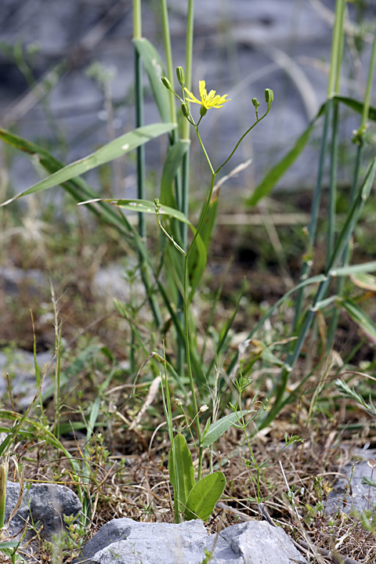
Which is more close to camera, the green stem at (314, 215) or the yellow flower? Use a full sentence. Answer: Measured from the camera, the closer of the green stem at (314, 215) and the yellow flower is the yellow flower.
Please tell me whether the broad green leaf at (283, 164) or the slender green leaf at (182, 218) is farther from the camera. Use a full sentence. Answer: Of the two, the broad green leaf at (283, 164) and the slender green leaf at (182, 218), the farther is the broad green leaf.
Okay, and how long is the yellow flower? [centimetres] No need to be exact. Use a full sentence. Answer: The longest side of the yellow flower is approximately 2 cm.
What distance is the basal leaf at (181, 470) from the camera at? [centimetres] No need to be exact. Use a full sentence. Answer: The distance from the camera to the basal leaf at (181, 470) is 34 cm.
